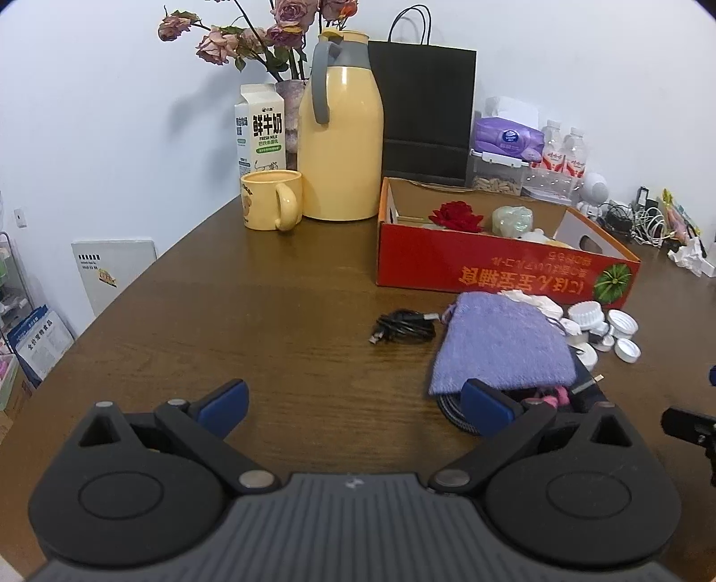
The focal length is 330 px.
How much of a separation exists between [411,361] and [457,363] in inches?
1.79

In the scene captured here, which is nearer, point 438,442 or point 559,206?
point 438,442

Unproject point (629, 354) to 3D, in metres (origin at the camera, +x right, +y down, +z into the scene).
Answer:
(0.278, 0.056, 0.252)

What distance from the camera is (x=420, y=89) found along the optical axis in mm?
532

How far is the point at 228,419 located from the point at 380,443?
0.11 meters

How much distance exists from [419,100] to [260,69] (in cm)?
37.6

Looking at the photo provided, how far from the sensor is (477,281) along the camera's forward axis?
13.35 inches

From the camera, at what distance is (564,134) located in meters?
0.62

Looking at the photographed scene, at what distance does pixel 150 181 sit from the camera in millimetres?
766

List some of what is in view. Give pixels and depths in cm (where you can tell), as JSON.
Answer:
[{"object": "dark brown wooden table", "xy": [269, 313], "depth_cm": 31.1}, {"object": "soft lilac knitted drawstring pouch", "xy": [501, 345], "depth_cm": 23.1}, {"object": "small coiled black cable", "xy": [403, 331]}]

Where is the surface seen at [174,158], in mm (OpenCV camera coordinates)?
(-477, -371, 732)

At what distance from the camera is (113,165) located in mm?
736

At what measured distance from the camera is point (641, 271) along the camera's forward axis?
46.5 cm

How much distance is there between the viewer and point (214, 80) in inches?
24.54

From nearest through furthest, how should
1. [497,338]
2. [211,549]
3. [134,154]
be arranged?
[211,549], [497,338], [134,154]

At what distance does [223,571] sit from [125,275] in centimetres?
117.1

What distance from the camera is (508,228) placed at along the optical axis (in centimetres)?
47.0

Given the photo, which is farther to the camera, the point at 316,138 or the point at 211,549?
the point at 316,138
